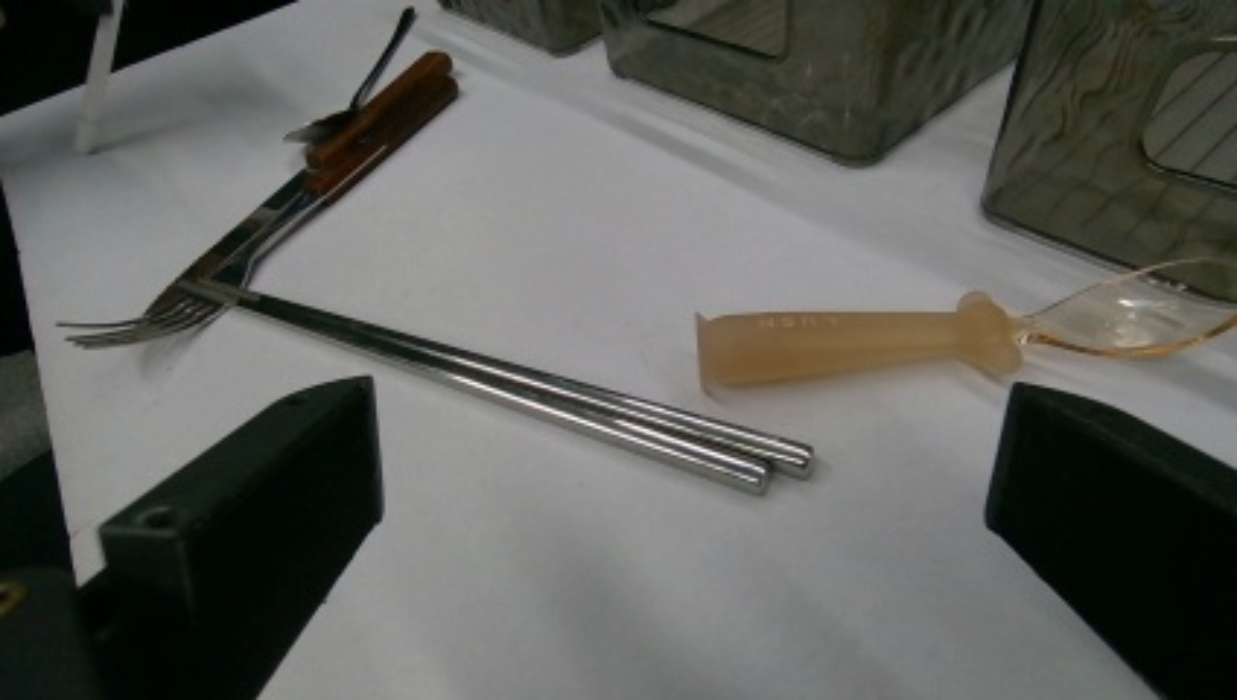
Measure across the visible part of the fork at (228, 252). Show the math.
Physical span ≈ 19.1 cm
Edges: (102, 346), (457, 85)
Span in pixels = √((457 − 102)² + (346 − 85)²) = 441 px
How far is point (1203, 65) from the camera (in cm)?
13.7
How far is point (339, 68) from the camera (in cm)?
38.0
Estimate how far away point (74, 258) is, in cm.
28.7
